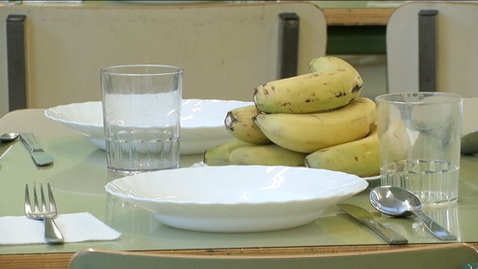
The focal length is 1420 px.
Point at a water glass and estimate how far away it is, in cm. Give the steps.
Position in the image: (421, 143)
Edges: (411, 93), (432, 204)
Size in the image = √((432 − 411)² + (204 − 93)²) = 113 px
Physical size ≈ 10.4 cm
Depth = focal length × physical size / size in the image = 1420 × 10.4 / 113 = 130.7 cm
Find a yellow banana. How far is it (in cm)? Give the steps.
Position in the image: (319, 126)
Edges: (265, 134), (375, 118)
Size in the image = √((375 − 265)² + (134 − 118)²) = 111 px
Physical size ≈ 10.7 cm
Depth = focal length × physical size / size in the image = 1420 × 10.7 / 111 = 136.9 cm
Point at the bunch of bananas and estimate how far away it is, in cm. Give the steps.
Position in the image: (305, 124)
Edges: (204, 154), (374, 112)
Size in the image = √((374 − 204)² + (154 − 112)²) = 175 px
Physical size ≈ 17.0 cm
Depth = focal length × physical size / size in the image = 1420 × 17.0 / 175 = 137.9 cm
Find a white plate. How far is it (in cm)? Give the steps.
Position in the image: (237, 196)
Edges: (109, 192), (367, 185)
Size in the image = √((367 − 109)² + (192 − 185)²) = 258 px
Physical size ≈ 23.1 cm
Depth = focal length × physical size / size in the image = 1420 × 23.1 / 258 = 127.1 cm
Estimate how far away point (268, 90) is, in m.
1.38
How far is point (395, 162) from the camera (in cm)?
131.3
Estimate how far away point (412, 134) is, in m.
1.30
